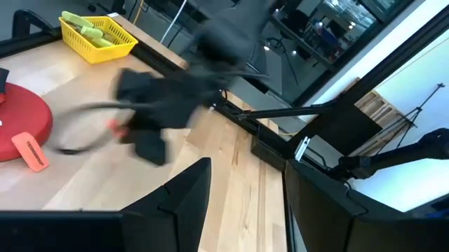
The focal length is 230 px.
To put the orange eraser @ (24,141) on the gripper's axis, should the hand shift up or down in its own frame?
down
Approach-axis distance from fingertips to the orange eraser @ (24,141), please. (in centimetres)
19.8 cm
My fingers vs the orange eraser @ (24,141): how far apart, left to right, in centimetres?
left: 30.1 cm
